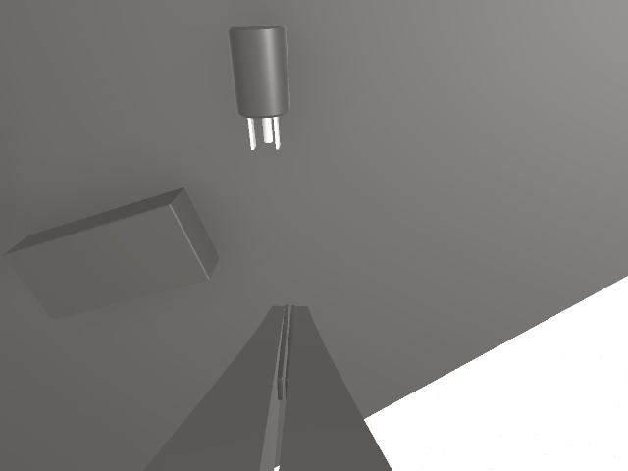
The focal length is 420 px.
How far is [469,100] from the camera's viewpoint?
0.726 feet

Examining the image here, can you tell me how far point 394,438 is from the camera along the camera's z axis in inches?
65.37

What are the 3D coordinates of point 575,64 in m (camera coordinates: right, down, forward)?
(0.132, -0.086, 0.211)

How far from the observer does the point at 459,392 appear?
1526mm

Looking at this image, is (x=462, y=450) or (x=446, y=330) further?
(x=462, y=450)

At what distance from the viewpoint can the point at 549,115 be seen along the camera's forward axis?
224 millimetres

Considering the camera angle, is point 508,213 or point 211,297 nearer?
point 508,213

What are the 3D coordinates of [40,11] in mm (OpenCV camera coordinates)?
(-136, -111, 209)

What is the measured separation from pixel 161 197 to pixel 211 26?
0.097 m

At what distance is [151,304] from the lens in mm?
294

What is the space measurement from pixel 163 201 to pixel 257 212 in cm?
5.5

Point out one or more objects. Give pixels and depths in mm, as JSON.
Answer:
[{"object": "charger", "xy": [260, 76], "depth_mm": 193}]

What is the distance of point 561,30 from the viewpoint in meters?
0.204

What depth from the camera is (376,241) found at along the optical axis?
26.4cm

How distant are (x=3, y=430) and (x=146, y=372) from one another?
0.523ft

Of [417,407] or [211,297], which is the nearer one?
[211,297]

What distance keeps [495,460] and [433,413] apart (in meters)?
0.392

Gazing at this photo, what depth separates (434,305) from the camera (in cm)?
28.6
